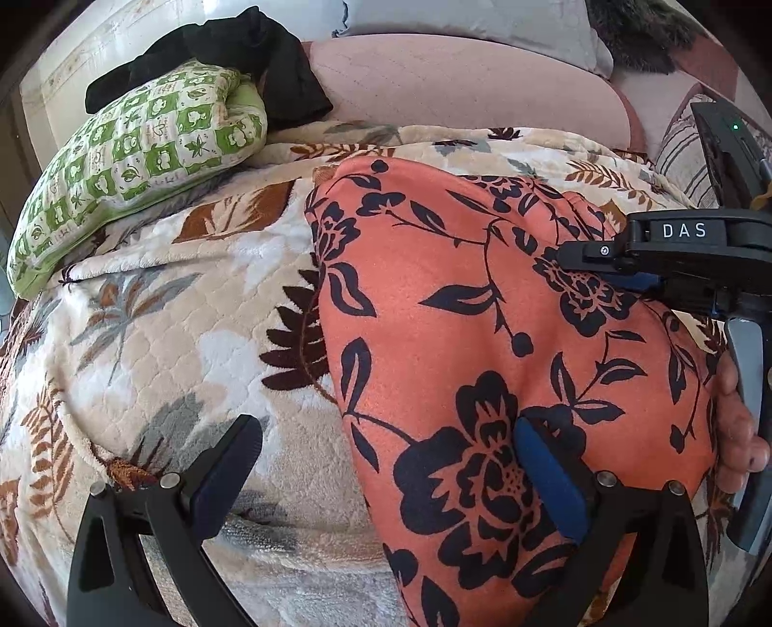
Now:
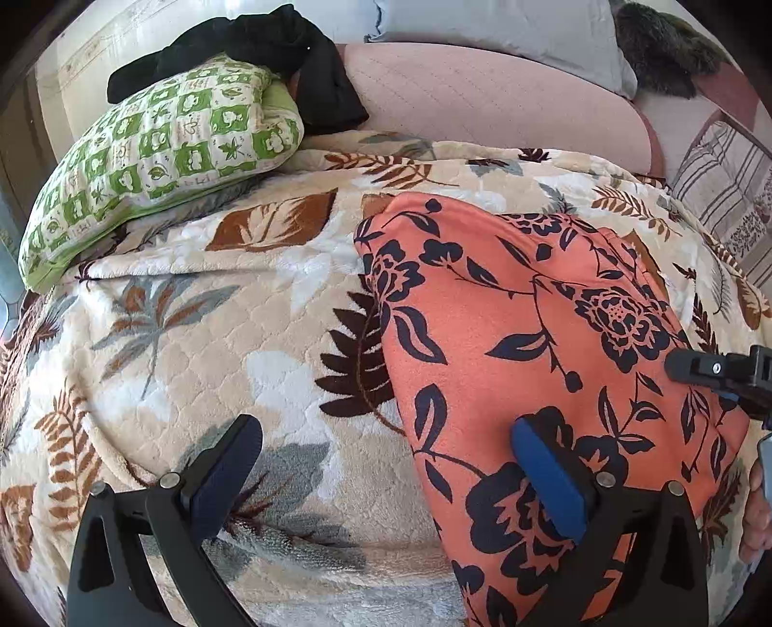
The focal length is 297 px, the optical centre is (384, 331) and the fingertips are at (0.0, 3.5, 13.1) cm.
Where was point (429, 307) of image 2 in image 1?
[362, 259]
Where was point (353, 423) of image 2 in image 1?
[293, 396]
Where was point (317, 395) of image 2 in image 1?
[260, 370]
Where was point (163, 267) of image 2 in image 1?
[134, 262]
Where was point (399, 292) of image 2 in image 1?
[336, 250]
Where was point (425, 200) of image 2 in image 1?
[371, 162]
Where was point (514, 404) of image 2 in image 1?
[452, 362]
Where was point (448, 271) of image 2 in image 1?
[386, 217]
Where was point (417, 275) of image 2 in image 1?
[353, 230]
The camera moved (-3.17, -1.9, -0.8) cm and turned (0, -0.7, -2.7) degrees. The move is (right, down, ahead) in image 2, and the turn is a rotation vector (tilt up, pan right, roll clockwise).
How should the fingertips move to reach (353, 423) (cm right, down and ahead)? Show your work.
In image 1: (293, 396)
Lens distortion: small
Without the rotation = (293, 396) rotated by (0, 0.7, 2.7) degrees = (294, 392)
Parallax in x = 294 - 353 = -59 px
Pixels from centre = 294 - 384 = -90 px
Depth = (focal length * move right - pixels from centre * move ahead) / parallax = (297 * (-3.17) - (-90) * (-0.8)) / (-59) = (-941.49 - 72) / (-59) = -1013.49 / (-59) = 17.2 cm
Right of the camera: about -1.9 cm
Down from the camera: about 5.5 cm
From the fingertips = (right, down, depth) - fingertips = (-1.9, 5.5, 17.2) - (0.0, 3.5, 13.1) = (-1.9, 2.0, 4.1) cm
Between the fingers? no
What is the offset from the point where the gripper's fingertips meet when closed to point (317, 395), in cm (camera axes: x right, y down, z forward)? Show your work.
In image 1: (260, 370)
Lens distortion: too large to triangulate
Depth: about 17.2 cm
Right of the camera: about -4.0 cm
Down from the camera: about 3.8 cm
From the fingertips = (right, down, depth) - fingertips = (-4.0, 3.8, 17.2) - (0.0, 3.5, 13.1) = (-4.0, 0.3, 4.1) cm
Between the fingers? no
